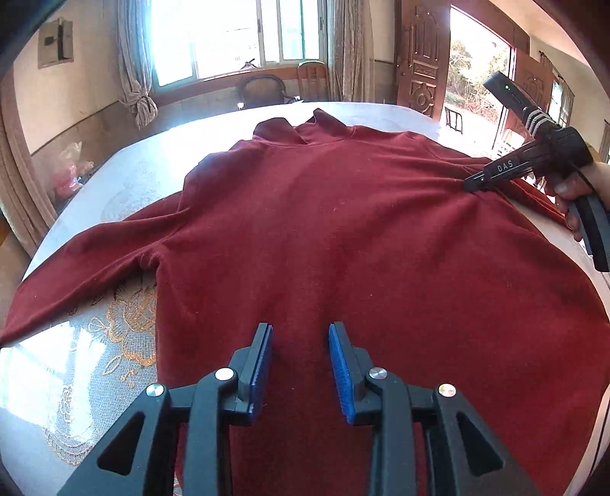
Input: What depth would a depth sensor at the camera report for the spot at pixel (471, 219) in cm? Roughly is fine. Number only.
Output: 17
Input: What's the camera depth reading for the spot at pixel (313, 400) in cm? Roughly is fine. Number only.
Output: 11
Input: Work out how far the spot at pixel (451, 358) is from the camera's viewpoint. I need it in cm. Roughly is fine. Number only.
Output: 11
Input: Along the camera's depth axis, how much farther is the spot at pixel (237, 97) than the spot at pixel (331, 450) in cm? Roughly is fine. Number only.
Output: 191
Input: What distance separates the spot at pixel (488, 318) from the camera in cm? Roughly is fine. Number only.
Output: 12
Input: What's the distance from my viewpoint to the spot at pixel (459, 235) in cm? Roughly is fine. Number only.
Output: 16
Input: Measure how far the spot at pixel (451, 358) and the spot at pixel (237, 97) are from each other. I need it in cm. Roughly is fine. Number only.
Output: 278
